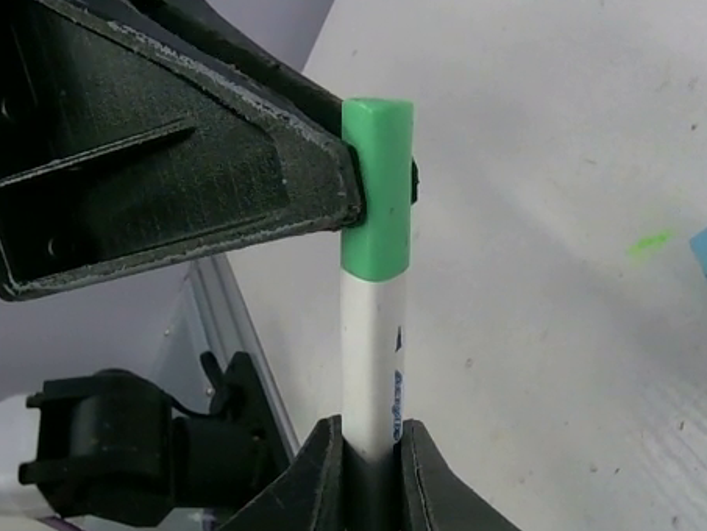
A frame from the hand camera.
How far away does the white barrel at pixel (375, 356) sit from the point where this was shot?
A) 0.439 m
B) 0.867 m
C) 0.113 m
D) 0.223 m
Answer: C) 0.113 m
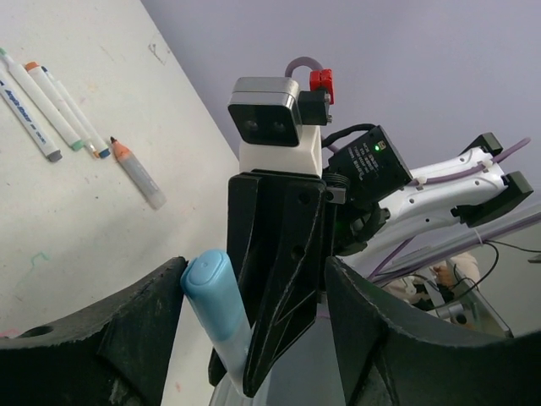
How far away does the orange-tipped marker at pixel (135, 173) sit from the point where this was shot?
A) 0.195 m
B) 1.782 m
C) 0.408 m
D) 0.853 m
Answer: C) 0.408 m
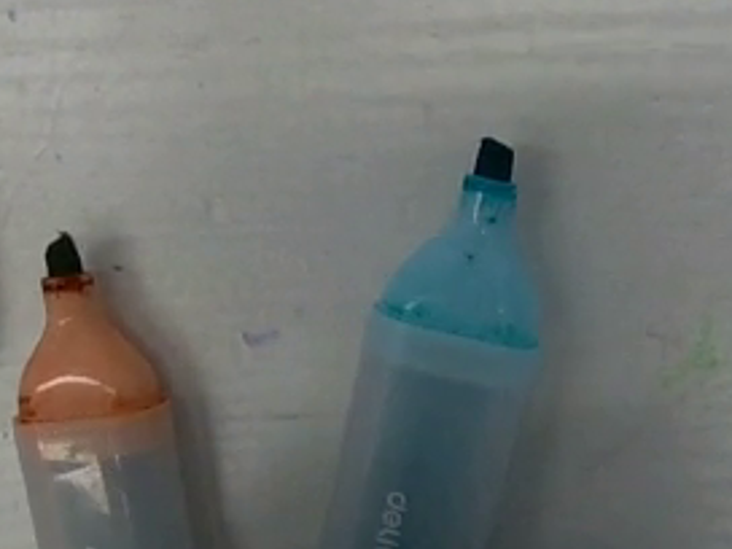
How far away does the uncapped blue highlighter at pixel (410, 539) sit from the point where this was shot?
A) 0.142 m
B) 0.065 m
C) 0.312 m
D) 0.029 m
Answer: A) 0.142 m
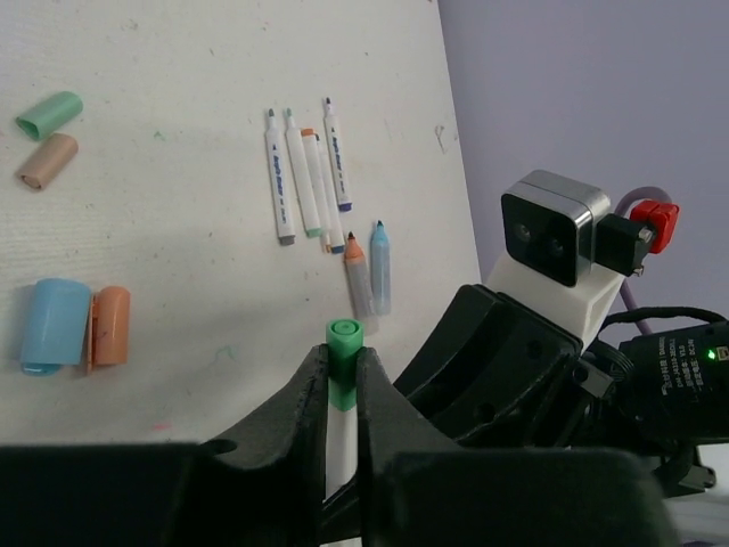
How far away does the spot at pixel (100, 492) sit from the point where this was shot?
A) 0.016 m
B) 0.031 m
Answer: B) 0.031 m
